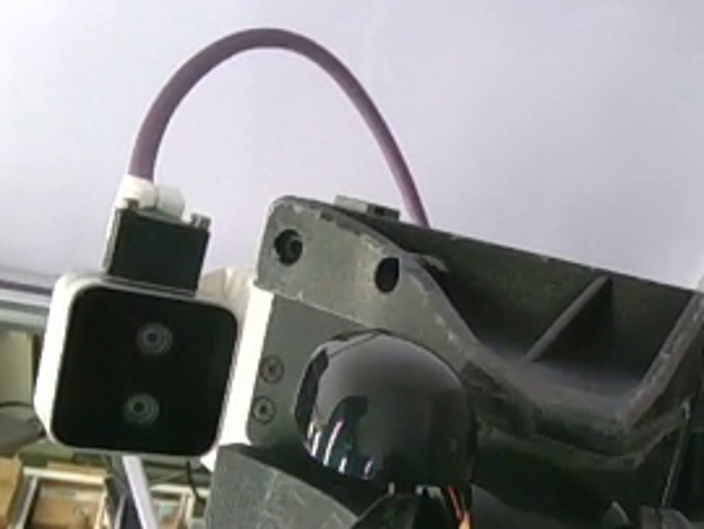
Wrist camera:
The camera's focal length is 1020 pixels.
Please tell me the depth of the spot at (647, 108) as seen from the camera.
65.9 centimeters
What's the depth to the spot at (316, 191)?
70.7 centimeters
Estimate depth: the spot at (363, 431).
15.1 centimeters
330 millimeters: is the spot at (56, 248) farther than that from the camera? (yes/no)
Yes
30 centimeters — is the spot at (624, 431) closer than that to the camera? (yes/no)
Yes
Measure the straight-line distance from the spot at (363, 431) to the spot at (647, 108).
55.7 centimeters
